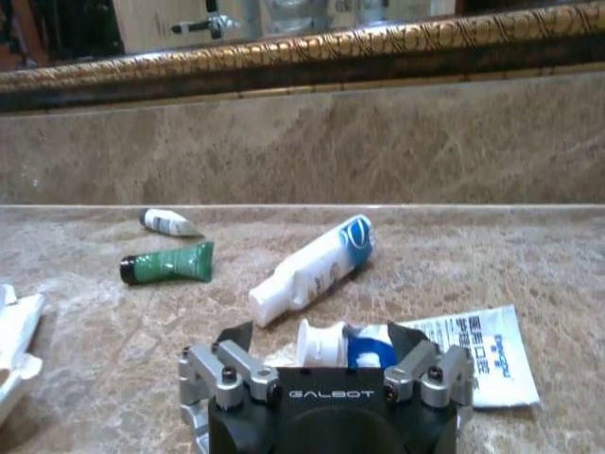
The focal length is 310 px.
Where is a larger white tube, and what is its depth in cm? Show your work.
Pixel: (313, 270)
Edges: (251, 314), (372, 227)
Size in pixels = √((372 − 251)² + (314 − 227)²) = 149 px
Physical size ≈ 14.0 cm
Distance from the camera = focal length × physical size ÷ size in pixels = 310 × 14.0 ÷ 149 = 29.1 cm
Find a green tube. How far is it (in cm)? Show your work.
Pixel: (168, 266)
Edges: (119, 265), (211, 261)
Size in pixels = √((211 − 119)² + (265 − 261)²) = 92 px
Physical size ≈ 10.1 cm
Distance from the camera = focal length × physical size ÷ size in pixels = 310 × 10.1 ÷ 92 = 34.0 cm
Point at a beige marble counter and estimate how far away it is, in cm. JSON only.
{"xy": [568, 274], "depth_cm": 29.8}
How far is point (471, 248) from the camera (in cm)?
34.7
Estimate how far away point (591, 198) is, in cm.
38.6
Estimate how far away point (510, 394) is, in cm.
20.1
